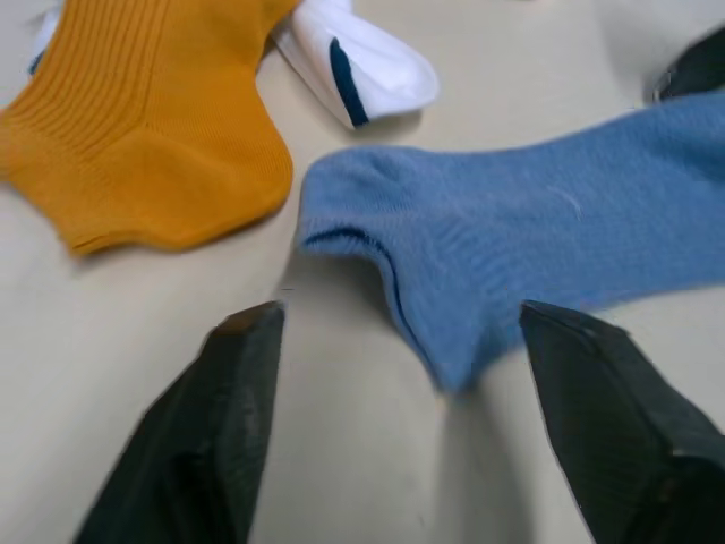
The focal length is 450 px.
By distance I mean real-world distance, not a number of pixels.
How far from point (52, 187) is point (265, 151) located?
6.4 cm

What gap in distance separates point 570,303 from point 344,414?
6.4cm

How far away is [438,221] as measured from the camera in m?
0.129

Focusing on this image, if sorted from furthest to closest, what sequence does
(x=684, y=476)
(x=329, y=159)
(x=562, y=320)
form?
(x=329, y=159) > (x=562, y=320) > (x=684, y=476)

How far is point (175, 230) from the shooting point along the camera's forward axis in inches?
5.08

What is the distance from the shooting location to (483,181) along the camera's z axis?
5.98 inches

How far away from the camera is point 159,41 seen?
0.491 ft

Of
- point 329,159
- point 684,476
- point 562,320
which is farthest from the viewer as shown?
point 329,159

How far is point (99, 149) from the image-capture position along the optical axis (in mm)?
138

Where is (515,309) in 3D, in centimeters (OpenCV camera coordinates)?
(4.1, 0.9, 12.1)

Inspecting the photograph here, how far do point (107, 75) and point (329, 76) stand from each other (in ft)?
0.251

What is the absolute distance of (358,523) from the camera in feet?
0.314

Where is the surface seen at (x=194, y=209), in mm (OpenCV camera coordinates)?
(-51, -20, 133)

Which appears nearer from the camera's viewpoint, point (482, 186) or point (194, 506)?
point (194, 506)

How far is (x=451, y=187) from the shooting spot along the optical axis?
136 mm

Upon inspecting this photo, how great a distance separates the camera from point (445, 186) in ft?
0.445

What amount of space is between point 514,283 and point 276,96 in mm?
135

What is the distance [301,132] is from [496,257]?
0.100 meters

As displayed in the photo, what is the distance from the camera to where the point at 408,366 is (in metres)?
0.118

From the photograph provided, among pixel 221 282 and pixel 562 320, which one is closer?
pixel 562 320

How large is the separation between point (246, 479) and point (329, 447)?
3.7 cm

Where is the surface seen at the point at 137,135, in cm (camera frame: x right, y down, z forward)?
(-7.2, -4.4, 14.0)

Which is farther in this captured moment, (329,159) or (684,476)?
(329,159)
